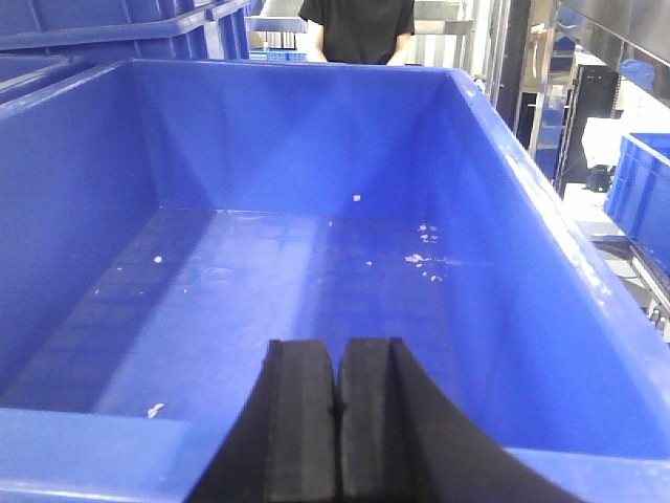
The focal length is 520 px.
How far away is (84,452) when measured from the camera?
13.5 centimetres

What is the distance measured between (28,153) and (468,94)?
33.7cm

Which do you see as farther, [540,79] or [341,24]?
[341,24]

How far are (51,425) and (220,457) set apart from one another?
8.3 cm

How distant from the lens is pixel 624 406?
15.3 centimetres

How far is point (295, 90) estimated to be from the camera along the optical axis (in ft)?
1.738

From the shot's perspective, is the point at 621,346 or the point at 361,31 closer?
the point at 621,346

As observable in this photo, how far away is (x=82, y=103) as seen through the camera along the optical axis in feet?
1.451

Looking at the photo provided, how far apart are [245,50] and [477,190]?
1.992 feet

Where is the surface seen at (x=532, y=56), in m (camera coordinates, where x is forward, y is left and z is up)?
(1.000, -0.379, 0.340)

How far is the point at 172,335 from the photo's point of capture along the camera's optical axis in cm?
40.8

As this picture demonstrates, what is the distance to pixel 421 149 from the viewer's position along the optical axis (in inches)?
21.48

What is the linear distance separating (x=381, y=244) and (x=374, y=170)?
8.5cm

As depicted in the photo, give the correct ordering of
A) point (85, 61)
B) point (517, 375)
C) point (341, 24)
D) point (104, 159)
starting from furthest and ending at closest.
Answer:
point (341, 24) → point (85, 61) → point (104, 159) → point (517, 375)

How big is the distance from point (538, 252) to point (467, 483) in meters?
0.175

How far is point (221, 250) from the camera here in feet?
1.708

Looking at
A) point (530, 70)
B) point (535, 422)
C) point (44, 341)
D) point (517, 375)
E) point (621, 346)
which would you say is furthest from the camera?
point (530, 70)

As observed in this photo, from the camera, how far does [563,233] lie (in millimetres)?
218

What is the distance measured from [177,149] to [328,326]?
10.92 inches

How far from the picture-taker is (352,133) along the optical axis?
0.545m

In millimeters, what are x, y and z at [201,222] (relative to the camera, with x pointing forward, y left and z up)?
(572, 146, 12)

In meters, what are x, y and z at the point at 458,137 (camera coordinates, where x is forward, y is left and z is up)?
(0.428, -0.102, 0.079)

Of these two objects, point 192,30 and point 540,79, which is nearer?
point 192,30
